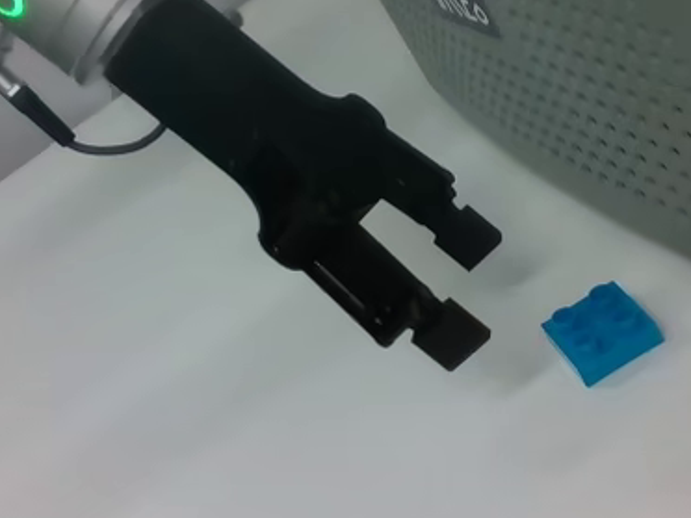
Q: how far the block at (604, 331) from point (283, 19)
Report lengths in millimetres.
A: 430
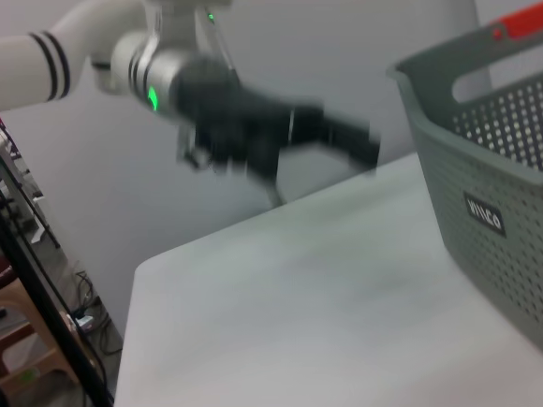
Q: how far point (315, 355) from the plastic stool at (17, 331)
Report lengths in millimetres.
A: 1825
